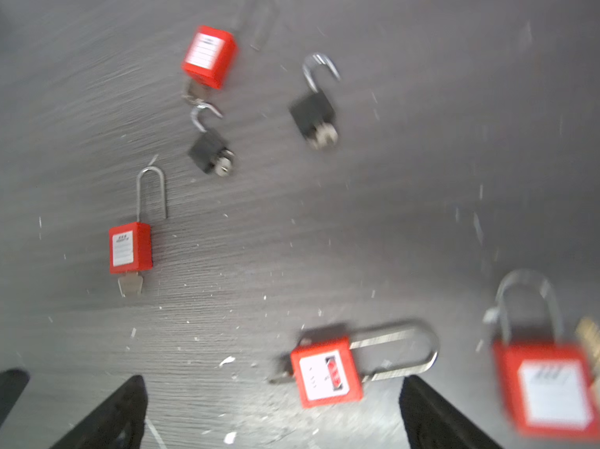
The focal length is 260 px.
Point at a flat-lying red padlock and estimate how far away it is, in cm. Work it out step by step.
Pixel: (325, 374)
Edges: (270, 379), (437, 354)
Apparent span = √((437 − 270)² + (379 − 354)²) = 169 px
True span ≈ 13.2 cm
Depth = focal length × true span ÷ apparent span = 260 × 13.2 ÷ 169 = 20.3 cm
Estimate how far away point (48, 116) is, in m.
0.365
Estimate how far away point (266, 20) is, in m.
0.266
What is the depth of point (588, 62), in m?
0.180
